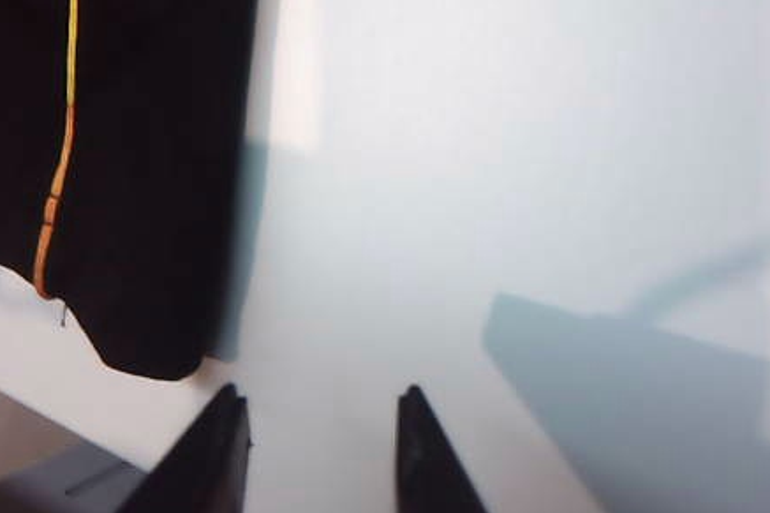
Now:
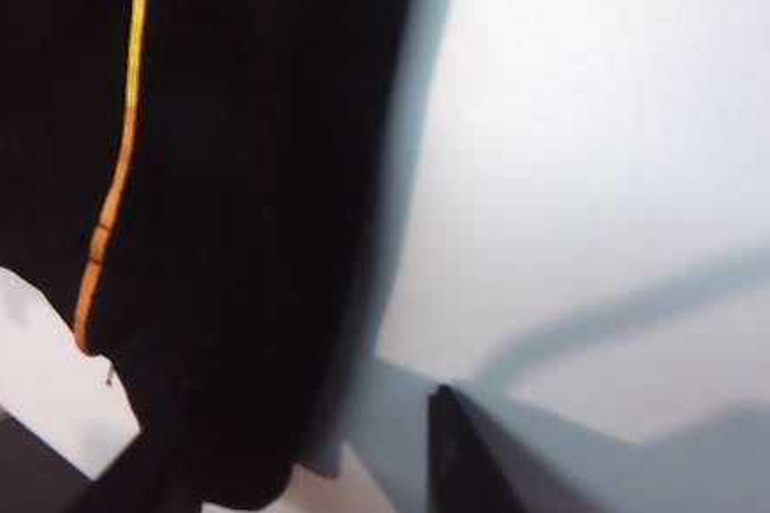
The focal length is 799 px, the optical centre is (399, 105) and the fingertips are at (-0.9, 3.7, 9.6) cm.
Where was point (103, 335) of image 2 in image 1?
[56, 278]
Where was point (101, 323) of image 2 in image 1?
[54, 268]
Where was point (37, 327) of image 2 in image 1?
[17, 306]
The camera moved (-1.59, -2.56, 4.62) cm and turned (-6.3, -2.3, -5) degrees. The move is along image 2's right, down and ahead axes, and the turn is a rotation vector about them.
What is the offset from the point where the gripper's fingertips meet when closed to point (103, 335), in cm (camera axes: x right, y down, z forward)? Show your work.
Match in image 1: (56, 278)
Lens distortion: small
Corrected for the turn = (56, 278) rotated by (6.3, 2.3, 5) degrees = (89, 158)
Disparity in y = 158 - 335 = -177 px
Pixels from centre = 158 - 105 = 53 px
Depth = (focal length * move down - pixels from centre * move ahead) / disparity = (799 * (-2.56) - 53 * 4.62) / (-177) = (-2045.44 - 244.86) / (-177) = -2290.3 / (-177) = 12.9 cm
Right of the camera = (x - centre x) * depth / focal length = (103 - 399) * 12.9 / 799 = -4.8 cm
Down from the camera = (y - centre y) * depth / focal length = (335 - 105) * 12.9 / 799 = 3.7 cm
Offset = (right, down, depth) - fingertips = (-4.8, 3.7, 12.9) - (-0.9, 3.7, 9.6) = (-3.9, 0.0, 3.3) cm
Would closing now pinch that exact spot? no
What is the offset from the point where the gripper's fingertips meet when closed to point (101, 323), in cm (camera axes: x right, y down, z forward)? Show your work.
Match in image 1: (54, 268)
Lens distortion: small
Corrected for the turn = (54, 268) rotated by (6.3, 2.3, 5) degrees = (87, 148)
Disparity in y = 148 - 323 = -175 px
Pixels from centre = 148 - 105 = 43 px
Depth = (focal length * move down - pixels from centre * move ahead) / disparity = (799 * (-2.56) - 43 * 4.62) / (-175) = (-2045.44 - 198.66) / (-175) = -2244.1 / (-175) = 12.8 cm
Right of the camera = (x - centre x) * depth / focal length = (101 - 399) * 12.8 / 799 = -4.8 cm
Down from the camera = (y - centre y) * depth / focal length = (323 - 105) * 12.8 / 799 = 3.5 cm
Offset = (right, down, depth) - fingertips = (-4.8, 3.5, 12.8) - (-0.9, 3.7, 9.6) = (-3.9, -0.2, 3.2) cm
Would closing now pinch that exact spot? no
